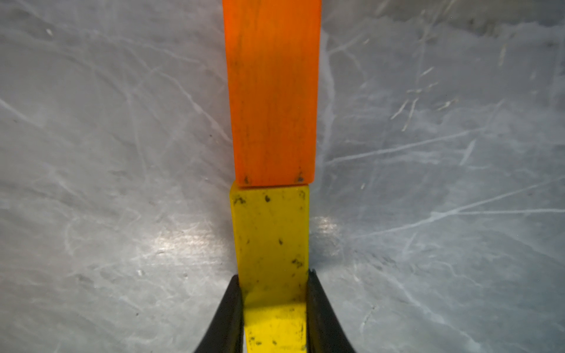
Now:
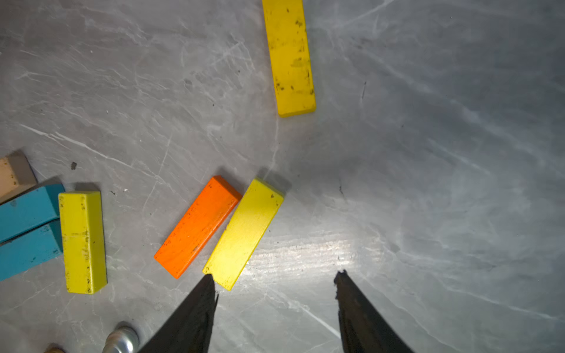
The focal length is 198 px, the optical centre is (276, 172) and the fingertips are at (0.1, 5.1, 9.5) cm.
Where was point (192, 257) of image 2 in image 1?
out of view
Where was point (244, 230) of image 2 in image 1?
out of view
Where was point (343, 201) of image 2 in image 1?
out of view
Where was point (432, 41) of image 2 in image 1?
[468, 273]
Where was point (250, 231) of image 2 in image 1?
out of view
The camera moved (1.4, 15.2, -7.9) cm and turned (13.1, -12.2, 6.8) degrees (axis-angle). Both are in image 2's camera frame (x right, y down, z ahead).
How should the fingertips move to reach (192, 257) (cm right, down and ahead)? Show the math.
Same point in image 1: out of view, so can't triangulate
Depth ~ 17.3 cm
Right of the camera ~ -7.4 cm
Down from the camera ~ 6.9 cm
Offset = (right, down, depth) - fingertips = (-7.4, 6.9, 17.3) - (0.1, 5.1, 9.5) = (-7.5, 1.8, 7.8) cm
If I closed now, would that point be between the fingertips? no
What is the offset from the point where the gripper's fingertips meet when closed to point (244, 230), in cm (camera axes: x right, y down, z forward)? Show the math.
Same point in image 1: out of view, so can't triangulate
Depth ~ 16.5 cm
Right of the camera ~ -2.7 cm
Down from the camera ~ 4.5 cm
Offset = (right, down, depth) - fingertips = (-2.7, 4.5, 16.5) - (0.1, 5.1, 9.5) = (-2.8, -0.6, 7.0) cm
If I closed now, would that point be between the fingertips? no
